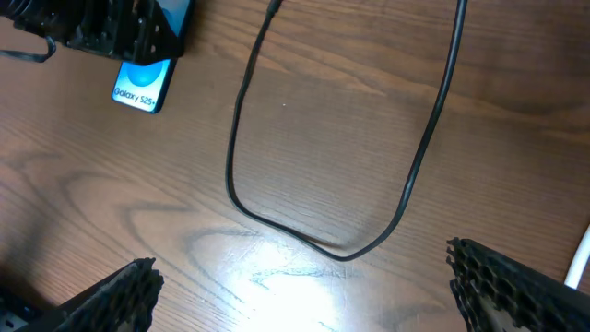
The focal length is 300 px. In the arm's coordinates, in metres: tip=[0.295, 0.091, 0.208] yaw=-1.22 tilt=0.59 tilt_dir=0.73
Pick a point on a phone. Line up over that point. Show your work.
Phone: pixel (142, 83)
Spot straight below the gripper: (344, 223)
Offset right in the image: about -0.239 m
Offset up in the image: about 0.163 m
Image right, in the arm's axes = (cos(yaw), sin(yaw)) = (cos(-1.22), sin(-1.22)) = (0.344, -0.939)
Image up, in the arm's axes = (-sin(yaw), cos(yaw)) = (0.939, 0.344)
Move = offset right * image right + offset up * image up = -0.239 * (0.344, -0.939) + 0.163 * (0.939, 0.344) = (0.071, 0.280) m
New position = tip + move = (0.295, 0.091) + (0.071, 0.280) = (0.366, 0.371) m
Length of the move = sqrt(0.071^2 + 0.280^2) = 0.289 m
Lined up already (within 0.02 m)? 0.289 >= 0.02, so no
